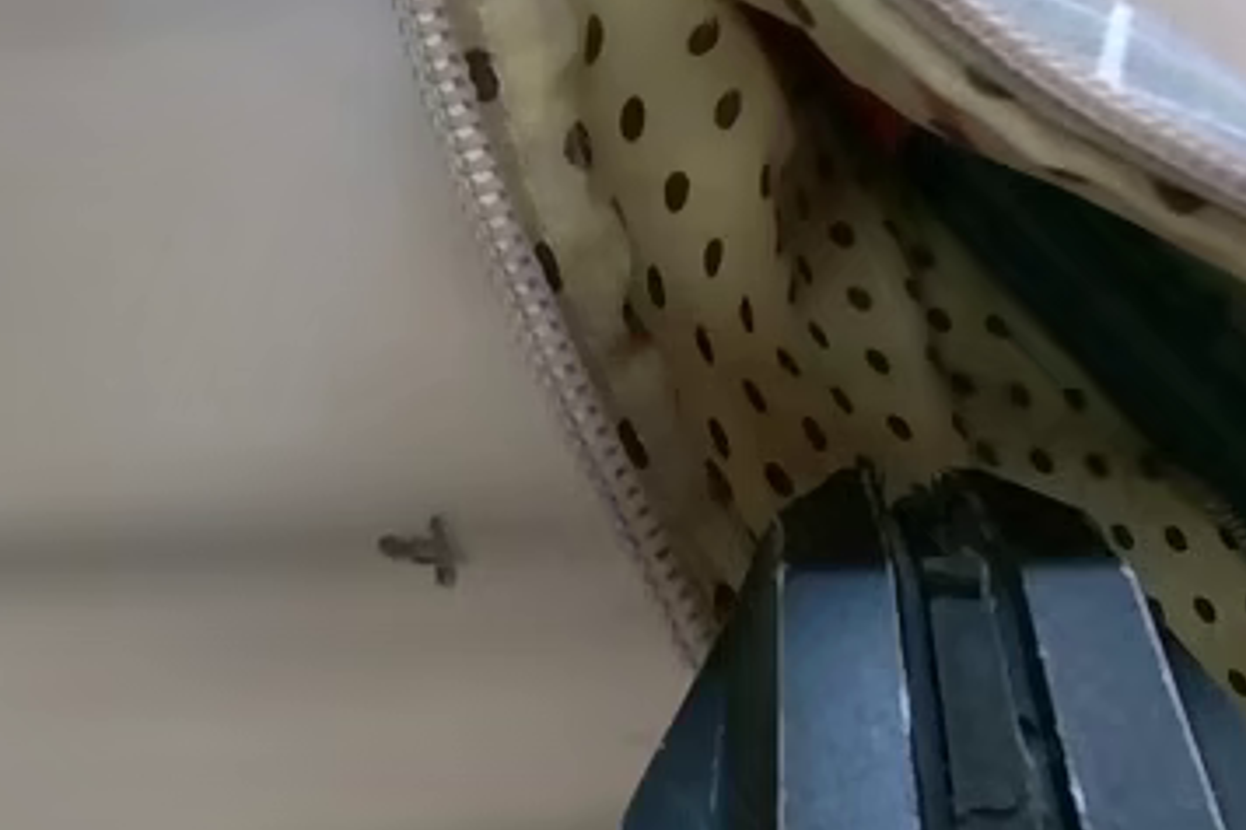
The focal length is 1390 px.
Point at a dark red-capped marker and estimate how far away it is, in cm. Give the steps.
Location: (1240, 499)
Opposite edges: (1135, 425), (1238, 331)
Span in the image = √((1238 − 1135)² + (425 − 331)²) = 139 px
Physical span ≈ 1.3 cm
Depth = focal length × physical span / span in the image = 1390 × 1.3 / 139 = 13.0 cm
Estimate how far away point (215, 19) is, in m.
0.165
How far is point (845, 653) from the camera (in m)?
0.069
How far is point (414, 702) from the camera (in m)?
0.139
